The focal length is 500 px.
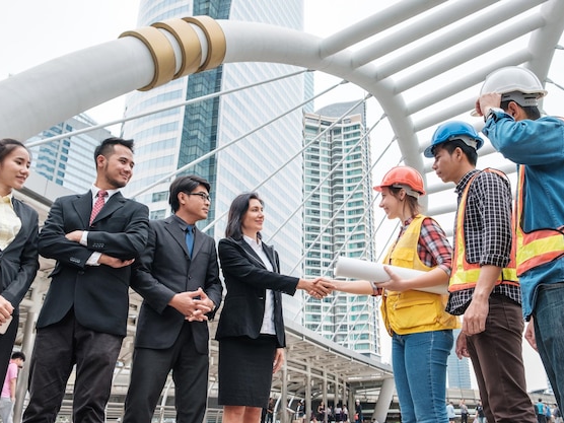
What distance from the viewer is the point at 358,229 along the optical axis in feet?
245

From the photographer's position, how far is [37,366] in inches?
96.0

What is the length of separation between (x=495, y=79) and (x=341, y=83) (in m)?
6.74

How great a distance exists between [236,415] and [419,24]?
6.02 m

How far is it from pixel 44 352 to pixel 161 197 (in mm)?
48442

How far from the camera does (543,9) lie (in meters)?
8.32

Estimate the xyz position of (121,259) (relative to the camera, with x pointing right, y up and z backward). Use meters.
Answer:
(-0.86, -0.26, -2.66)

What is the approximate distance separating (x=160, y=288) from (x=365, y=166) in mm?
65059

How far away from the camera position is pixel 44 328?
2.51m

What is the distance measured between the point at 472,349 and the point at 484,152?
30.9 feet

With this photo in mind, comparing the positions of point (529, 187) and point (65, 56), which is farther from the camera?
point (65, 56)

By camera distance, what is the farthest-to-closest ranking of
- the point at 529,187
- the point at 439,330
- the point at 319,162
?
the point at 319,162
the point at 439,330
the point at 529,187

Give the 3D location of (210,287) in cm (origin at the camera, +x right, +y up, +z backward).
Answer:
(-46, -48, -316)

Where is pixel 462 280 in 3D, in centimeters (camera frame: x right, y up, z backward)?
(84, -32, -233)

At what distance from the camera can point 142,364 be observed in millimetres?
2723

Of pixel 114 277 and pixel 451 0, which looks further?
pixel 451 0

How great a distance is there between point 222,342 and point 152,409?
0.54m

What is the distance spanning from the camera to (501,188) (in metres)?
2.32

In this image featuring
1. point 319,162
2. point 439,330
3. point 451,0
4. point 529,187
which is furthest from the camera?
point 319,162

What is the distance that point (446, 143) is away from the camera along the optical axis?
266cm

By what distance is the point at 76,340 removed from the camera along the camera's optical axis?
2505mm

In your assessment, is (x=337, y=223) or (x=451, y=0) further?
(x=337, y=223)

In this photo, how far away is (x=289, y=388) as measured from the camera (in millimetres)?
35221
